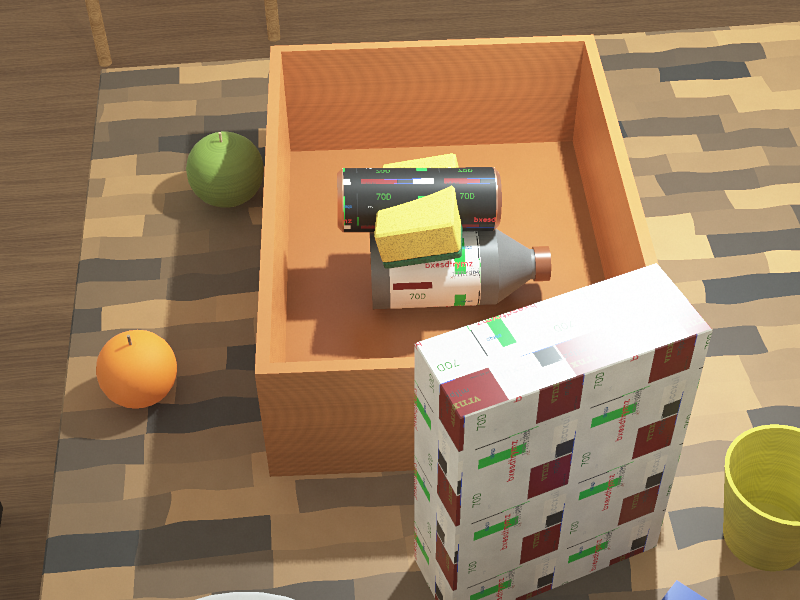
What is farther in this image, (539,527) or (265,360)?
(265,360)

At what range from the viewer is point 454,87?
1.145m

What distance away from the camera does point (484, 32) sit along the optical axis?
2.747 m

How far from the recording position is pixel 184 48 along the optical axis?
2713 millimetres

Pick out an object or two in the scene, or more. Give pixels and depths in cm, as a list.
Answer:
- box [552,436]: 71.4 cm
- bottle [461,277]: 99.6 cm

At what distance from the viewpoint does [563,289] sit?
1054 mm

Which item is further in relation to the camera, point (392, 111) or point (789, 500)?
point (392, 111)

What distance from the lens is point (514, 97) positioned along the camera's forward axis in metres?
1.156

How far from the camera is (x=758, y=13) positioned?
9.157 ft

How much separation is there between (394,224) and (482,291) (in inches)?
3.98

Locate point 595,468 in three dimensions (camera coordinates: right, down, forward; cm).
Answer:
(12.3, 10.6, 76.1)

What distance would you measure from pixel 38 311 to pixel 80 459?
50.31 inches

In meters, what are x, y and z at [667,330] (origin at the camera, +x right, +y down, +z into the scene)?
(0.157, 0.018, 0.706)

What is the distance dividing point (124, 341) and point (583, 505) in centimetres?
38.3

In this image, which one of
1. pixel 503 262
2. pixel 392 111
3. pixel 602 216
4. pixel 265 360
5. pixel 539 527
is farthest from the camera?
pixel 392 111

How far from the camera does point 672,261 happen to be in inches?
42.57

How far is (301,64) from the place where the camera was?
1118mm

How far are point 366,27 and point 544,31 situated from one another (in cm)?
40.7
